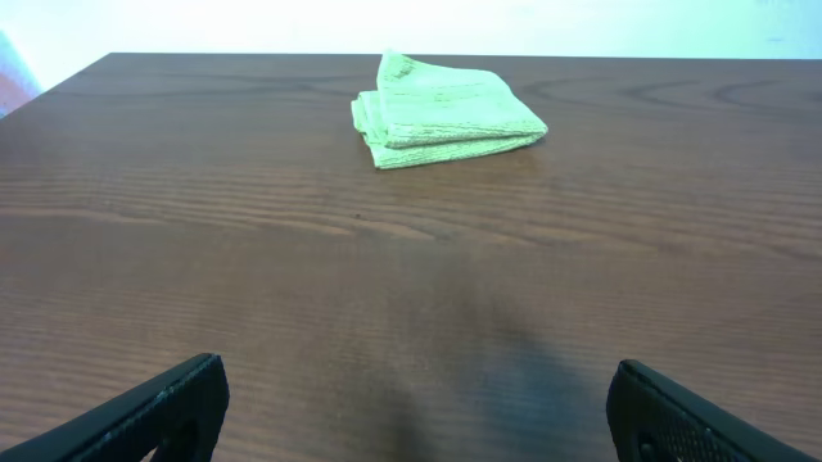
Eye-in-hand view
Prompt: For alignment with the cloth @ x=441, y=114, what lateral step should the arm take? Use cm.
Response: About 2.4 cm to the right.

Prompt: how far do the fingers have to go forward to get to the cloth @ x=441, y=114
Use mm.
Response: 310 mm ahead.

